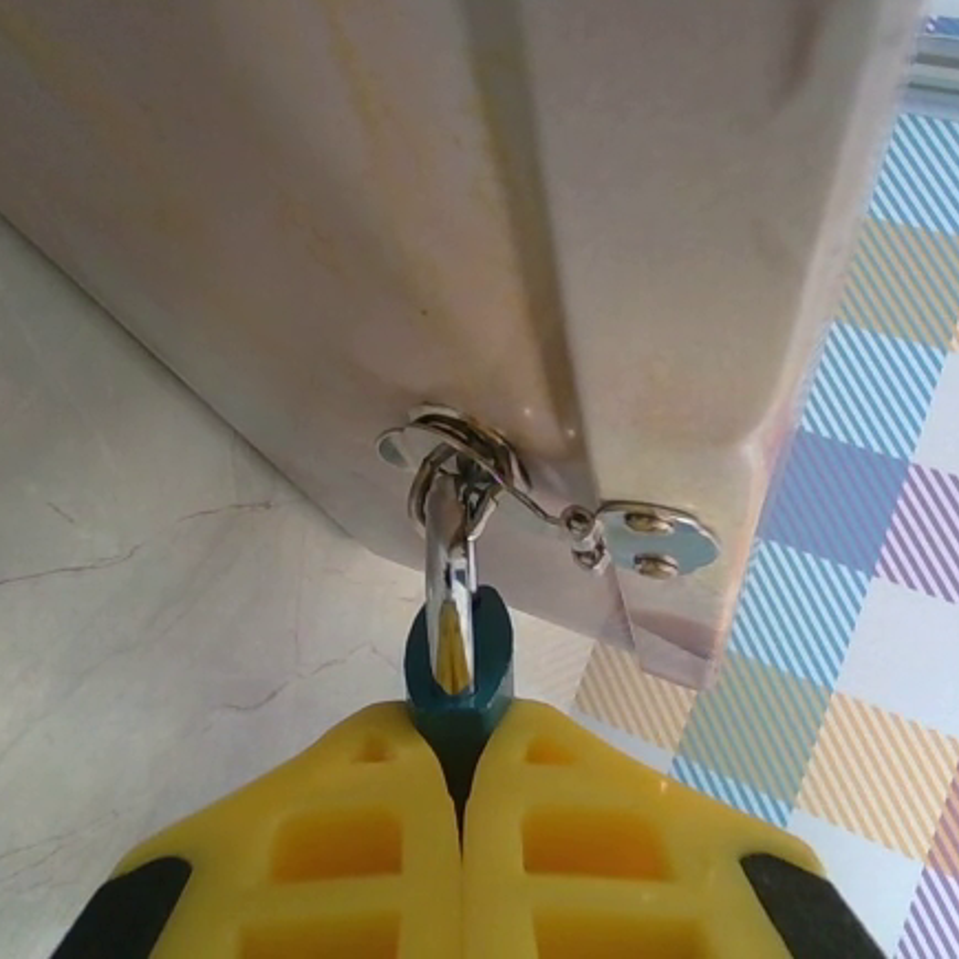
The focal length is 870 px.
### How distant is the pink tin located at column 426, row 166 from the gripper fingertips? [centimeters]
6.3

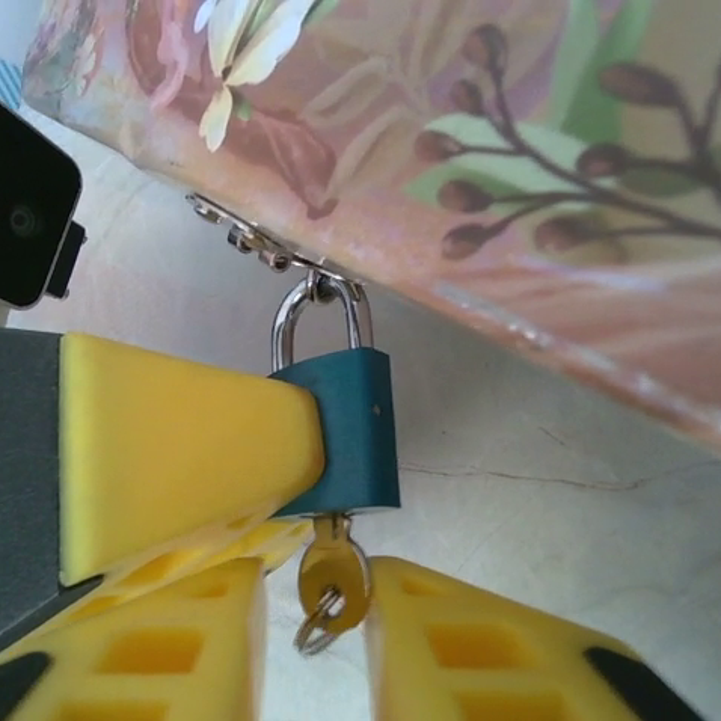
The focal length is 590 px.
### How distant is the silvery shackle located at column 282, row 325 from the gripper fingertips? [centimeters]
4.5

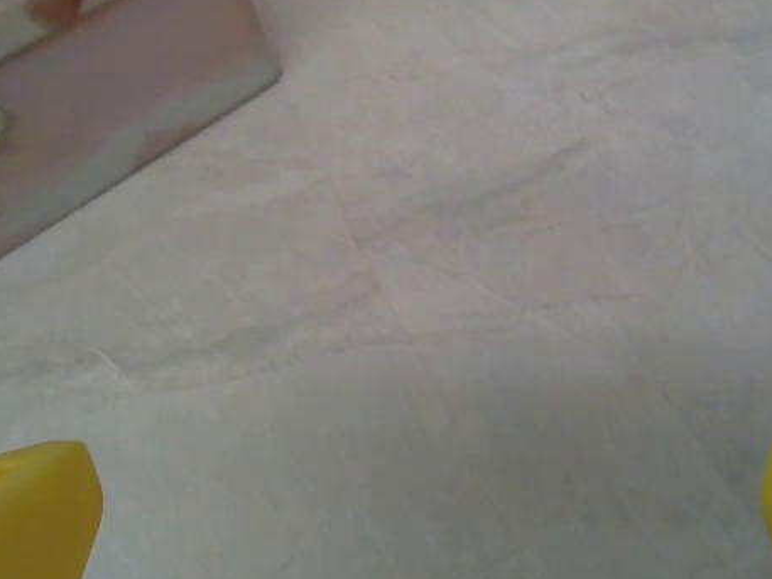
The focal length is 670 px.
### How distant is the pink tin located at column 38, row 70 from the gripper fingertips? [centimeters]
22.0

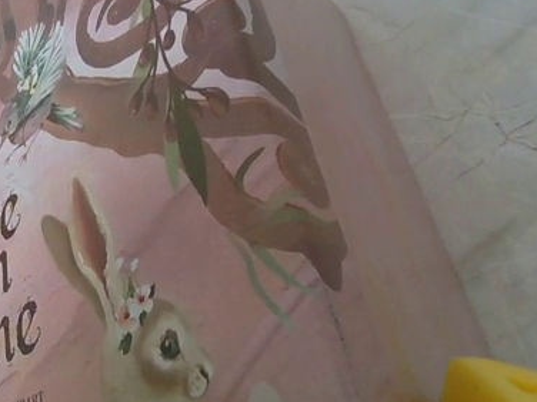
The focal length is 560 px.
### How distant is the tin located at column 167, row 264 from the gripper fingertips? [centimeters]
2.2

